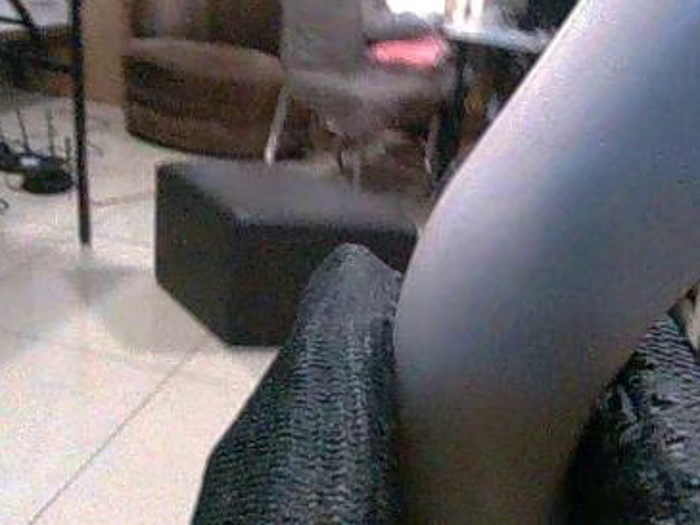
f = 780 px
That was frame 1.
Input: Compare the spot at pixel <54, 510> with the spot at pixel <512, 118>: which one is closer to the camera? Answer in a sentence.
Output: Comparing how far the spot at pixel <54, 510> and the spot at pixel <512, 118> are from the camera, the nearer is the spot at pixel <512, 118>.
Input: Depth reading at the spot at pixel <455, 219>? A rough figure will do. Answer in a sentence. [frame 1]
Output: The spot at pixel <455, 219> has a depth from the camera of 3 inches.
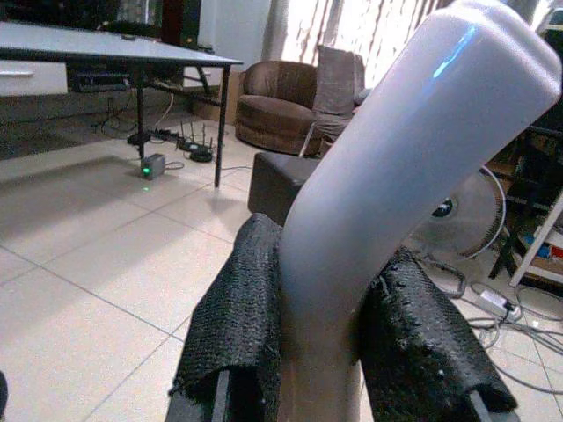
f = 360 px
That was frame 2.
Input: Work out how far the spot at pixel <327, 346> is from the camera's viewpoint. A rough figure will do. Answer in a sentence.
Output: The spot at pixel <327, 346> has a depth from the camera of 3 inches.
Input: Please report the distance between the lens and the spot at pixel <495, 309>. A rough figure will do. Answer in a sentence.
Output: The distance between the lens and the spot at pixel <495, 309> is 50 inches.
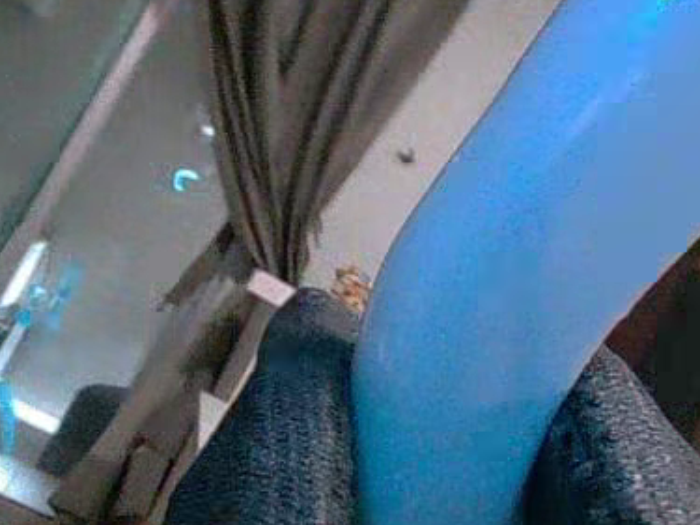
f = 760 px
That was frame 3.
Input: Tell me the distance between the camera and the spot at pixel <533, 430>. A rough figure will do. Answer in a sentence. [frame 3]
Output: In camera coordinates, the spot at pixel <533, 430> has a depth of 3 inches.
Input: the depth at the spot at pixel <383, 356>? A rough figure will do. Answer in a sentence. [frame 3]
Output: The estimated depth of the spot at pixel <383, 356> from the camera is 3 inches.
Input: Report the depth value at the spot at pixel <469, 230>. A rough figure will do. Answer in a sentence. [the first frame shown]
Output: Seen from the camera, the spot at pixel <469, 230> lies at a depth of 3 inches.
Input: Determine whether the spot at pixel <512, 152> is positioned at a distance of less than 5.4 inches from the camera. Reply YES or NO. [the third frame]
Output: YES
